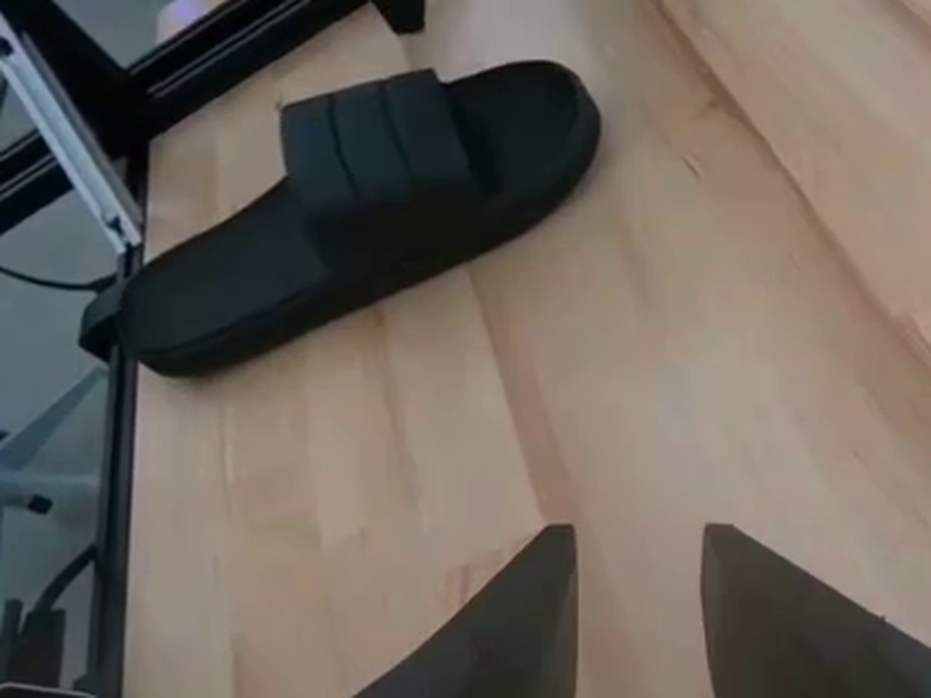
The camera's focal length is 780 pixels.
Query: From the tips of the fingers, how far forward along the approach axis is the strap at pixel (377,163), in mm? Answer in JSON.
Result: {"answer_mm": 250}
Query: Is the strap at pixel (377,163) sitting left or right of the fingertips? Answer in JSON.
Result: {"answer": "left"}
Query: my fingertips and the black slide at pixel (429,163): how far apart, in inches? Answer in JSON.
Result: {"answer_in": 10.3}
